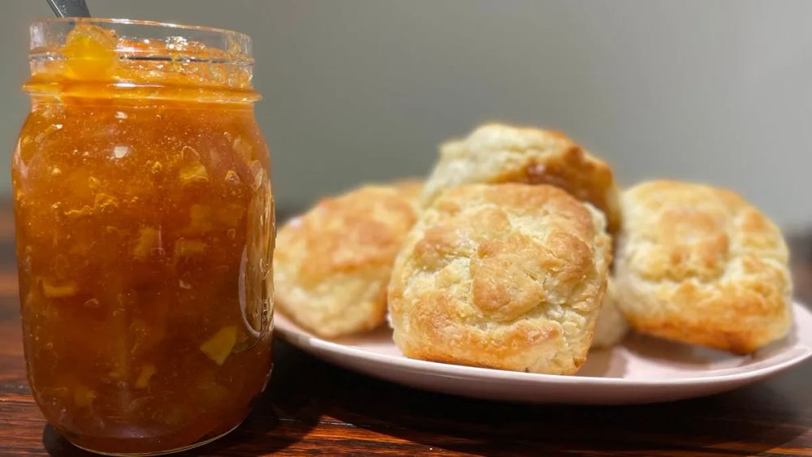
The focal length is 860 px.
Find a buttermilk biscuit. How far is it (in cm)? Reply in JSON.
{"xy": [501, 279], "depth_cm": 29.2}
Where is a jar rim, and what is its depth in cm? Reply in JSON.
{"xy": [140, 58], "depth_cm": 25.6}
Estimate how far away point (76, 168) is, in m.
0.252
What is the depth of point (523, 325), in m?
0.285
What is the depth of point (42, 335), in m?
0.265
